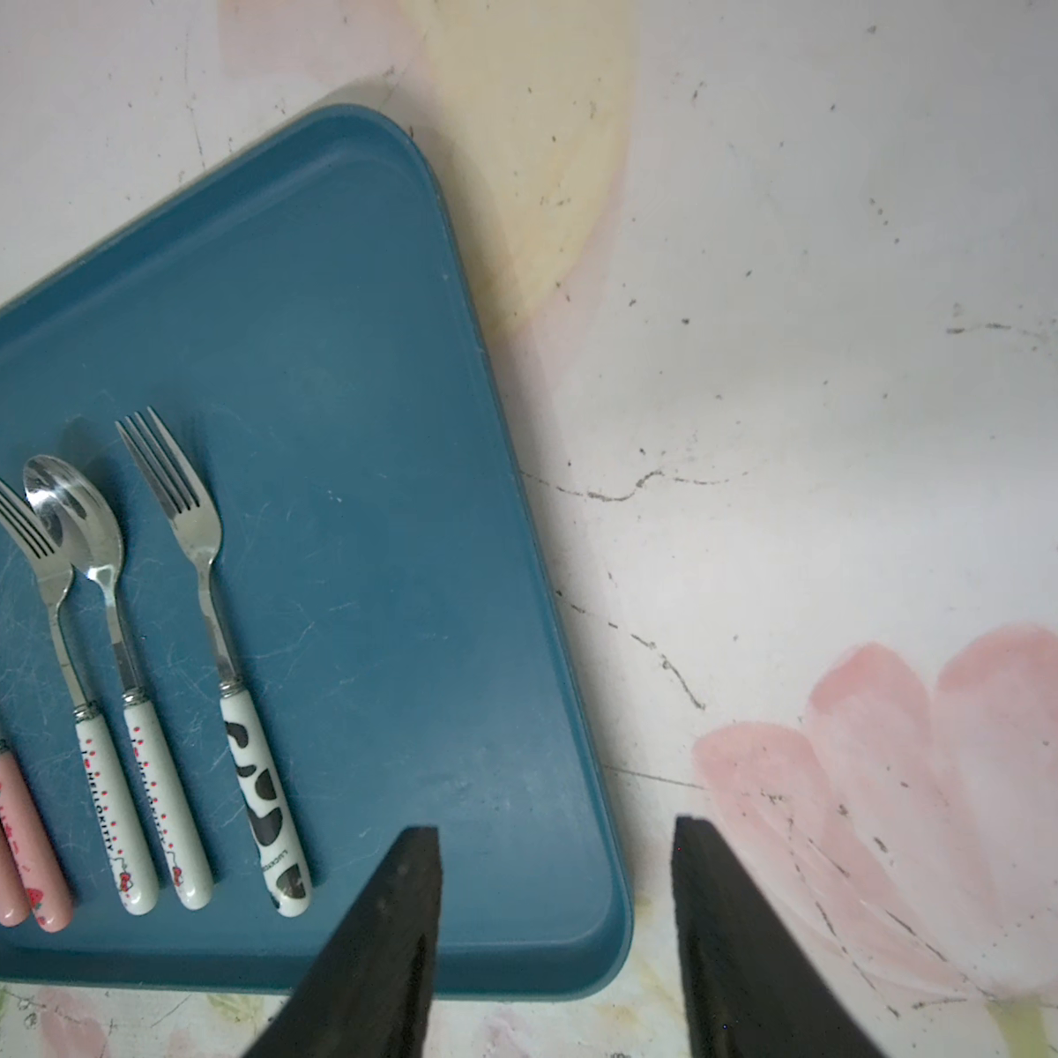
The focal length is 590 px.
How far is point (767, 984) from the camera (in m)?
0.06
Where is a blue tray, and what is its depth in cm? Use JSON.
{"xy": [272, 314], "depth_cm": 20.4}
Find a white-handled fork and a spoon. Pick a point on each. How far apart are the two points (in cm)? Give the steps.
White-handled fork: at (155, 450), depth ≈ 22.4 cm
Spoon: at (78, 519), depth ≈ 22.8 cm
Offset in the image plane ≈ 4.0 cm
Depth offset = 22.8 - 22.4 = 0.4 cm
Straight-line distance = √(offset in the image plane² + depth offset²) = √(4.0² + 0.4²) = 4.0 cm
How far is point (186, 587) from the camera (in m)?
0.23
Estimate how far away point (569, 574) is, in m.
0.19
